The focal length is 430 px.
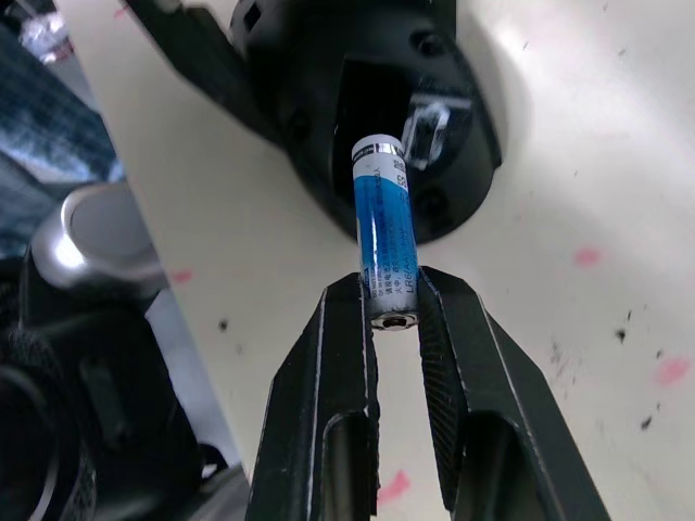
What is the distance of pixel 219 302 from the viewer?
0.497 feet

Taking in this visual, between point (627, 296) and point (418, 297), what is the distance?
69 millimetres

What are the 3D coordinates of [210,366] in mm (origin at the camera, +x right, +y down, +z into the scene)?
(-49, 40, 149)

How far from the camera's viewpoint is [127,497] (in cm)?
22.5

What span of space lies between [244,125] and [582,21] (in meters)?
0.108

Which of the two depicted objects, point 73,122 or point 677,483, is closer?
point 677,483

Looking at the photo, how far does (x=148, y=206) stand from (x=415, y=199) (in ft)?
0.348

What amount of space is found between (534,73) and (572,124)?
0.020 m

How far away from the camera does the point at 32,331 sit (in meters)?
0.245

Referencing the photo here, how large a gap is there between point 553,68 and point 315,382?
0.402ft

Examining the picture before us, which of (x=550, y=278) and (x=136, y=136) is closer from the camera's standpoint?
(x=550, y=278)

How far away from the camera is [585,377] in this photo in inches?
4.68

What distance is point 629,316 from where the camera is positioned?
0.387 feet

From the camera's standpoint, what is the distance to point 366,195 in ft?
0.336

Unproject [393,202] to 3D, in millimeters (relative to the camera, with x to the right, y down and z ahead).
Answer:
(11, -12, 101)

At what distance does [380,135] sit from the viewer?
0.108 metres

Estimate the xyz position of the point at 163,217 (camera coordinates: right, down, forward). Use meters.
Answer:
(-0.070, -0.013, 0.162)

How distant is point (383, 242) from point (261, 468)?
0.055 metres

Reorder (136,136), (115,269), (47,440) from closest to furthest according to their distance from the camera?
(136,136) < (47,440) < (115,269)

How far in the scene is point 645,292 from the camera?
118 millimetres

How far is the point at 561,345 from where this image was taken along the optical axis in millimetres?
121

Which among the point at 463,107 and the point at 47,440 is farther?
the point at 47,440

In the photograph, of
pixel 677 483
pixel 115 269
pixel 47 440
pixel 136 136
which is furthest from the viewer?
pixel 115 269
